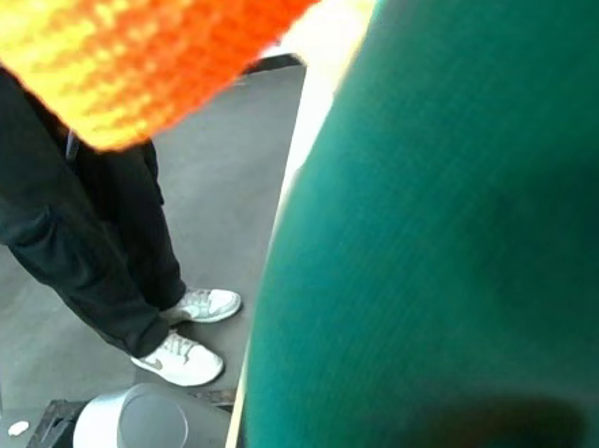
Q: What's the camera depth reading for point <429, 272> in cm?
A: 5.2 centimeters.
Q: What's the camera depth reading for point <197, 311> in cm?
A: 123.7 centimeters.
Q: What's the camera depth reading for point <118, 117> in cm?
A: 7.7 centimeters.
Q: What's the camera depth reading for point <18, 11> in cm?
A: 6.9 centimeters.
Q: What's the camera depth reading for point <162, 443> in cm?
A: 40.4 centimeters.
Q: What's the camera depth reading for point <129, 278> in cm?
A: 106.7 centimeters.
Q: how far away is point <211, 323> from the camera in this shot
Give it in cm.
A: 127.6 centimeters.
